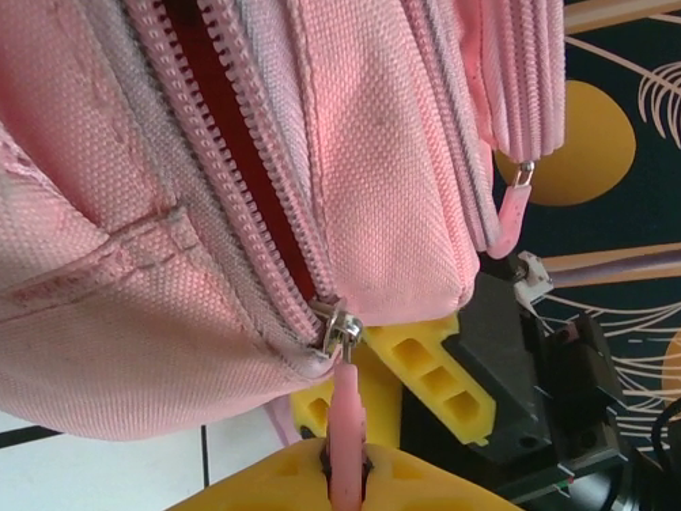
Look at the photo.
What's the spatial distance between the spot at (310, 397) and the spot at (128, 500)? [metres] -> 0.070 meters
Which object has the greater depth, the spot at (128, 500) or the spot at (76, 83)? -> the spot at (128, 500)
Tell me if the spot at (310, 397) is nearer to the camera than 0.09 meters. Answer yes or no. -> no
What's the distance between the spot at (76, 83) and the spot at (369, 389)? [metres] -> 0.156 meters
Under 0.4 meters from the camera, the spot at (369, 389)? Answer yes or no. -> yes
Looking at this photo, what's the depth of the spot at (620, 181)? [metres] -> 0.730 meters
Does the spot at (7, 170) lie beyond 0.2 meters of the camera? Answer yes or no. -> no
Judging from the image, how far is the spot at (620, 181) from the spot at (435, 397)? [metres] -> 0.677 meters
